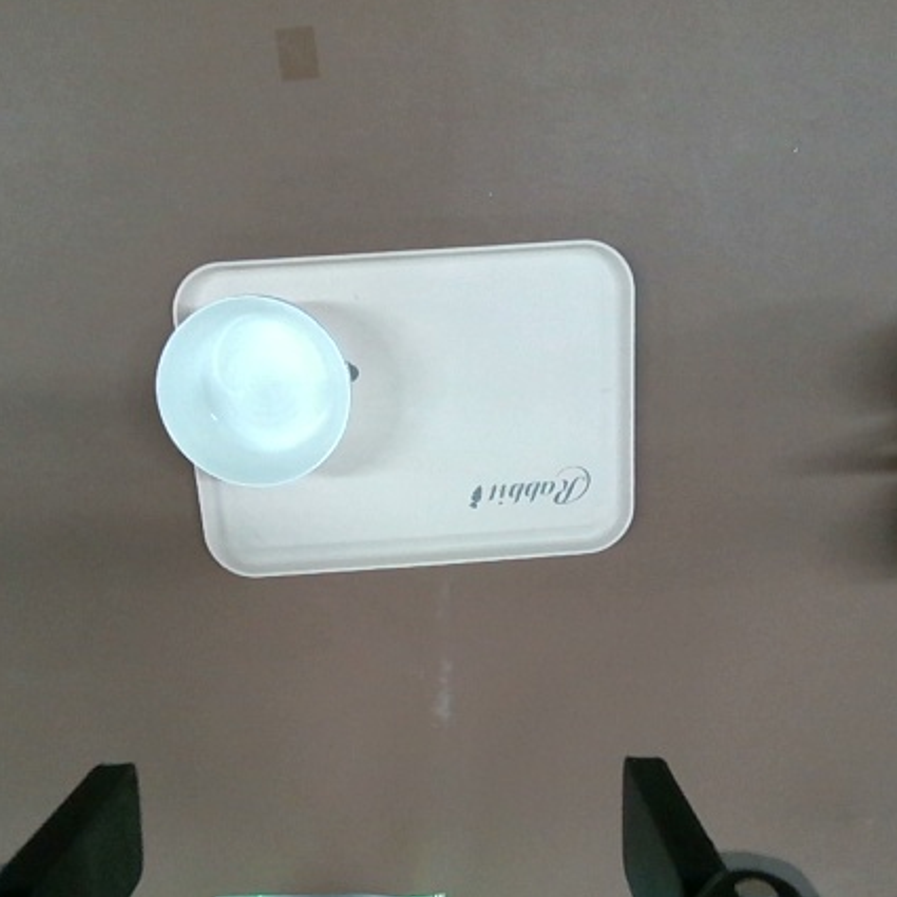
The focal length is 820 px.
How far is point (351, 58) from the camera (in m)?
0.51
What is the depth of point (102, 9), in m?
0.50
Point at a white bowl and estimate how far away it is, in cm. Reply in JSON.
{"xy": [254, 378], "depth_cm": 54.3}
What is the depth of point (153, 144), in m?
0.52
